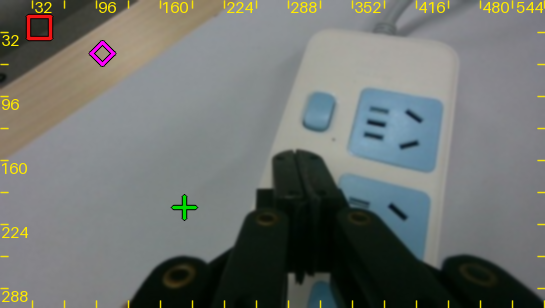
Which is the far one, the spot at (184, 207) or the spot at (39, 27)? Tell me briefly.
The spot at (39, 27).
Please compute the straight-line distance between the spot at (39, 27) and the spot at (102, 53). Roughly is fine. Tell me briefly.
My estimate is 1536 mm.
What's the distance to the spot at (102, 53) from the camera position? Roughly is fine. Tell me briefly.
Somewhere near 243 mm.
